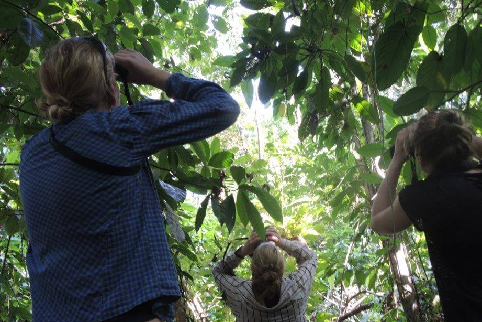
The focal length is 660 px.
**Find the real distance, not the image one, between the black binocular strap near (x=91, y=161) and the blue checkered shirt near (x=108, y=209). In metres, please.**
~0.137 m.

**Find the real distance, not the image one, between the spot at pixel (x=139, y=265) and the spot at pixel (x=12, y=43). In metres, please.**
~1.380 m.

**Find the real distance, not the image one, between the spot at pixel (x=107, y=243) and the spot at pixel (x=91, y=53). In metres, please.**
~0.554 m.

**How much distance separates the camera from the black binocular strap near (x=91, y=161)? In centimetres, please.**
~180.6 cm.

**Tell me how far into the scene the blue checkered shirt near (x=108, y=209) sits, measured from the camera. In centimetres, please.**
~180.9 cm.

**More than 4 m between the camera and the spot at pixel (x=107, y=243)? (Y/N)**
N.

